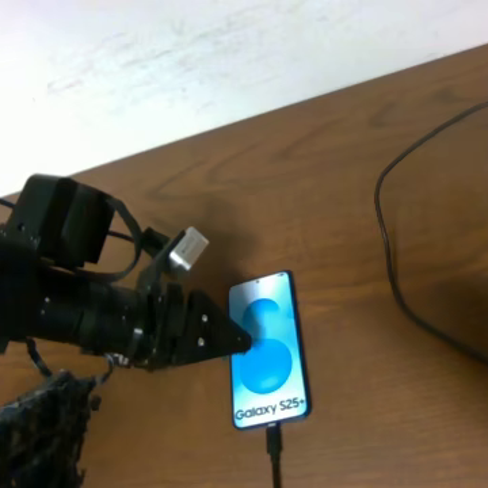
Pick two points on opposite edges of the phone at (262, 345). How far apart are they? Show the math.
Real size: about 15.1 cm
Edge pixels: (253, 279), (273, 420)
Size in the image = sqrt((273 - 253)^2 + (420 - 279)^2) = 142 px
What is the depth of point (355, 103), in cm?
61.6
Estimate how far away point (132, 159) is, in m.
0.708
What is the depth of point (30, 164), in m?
0.713
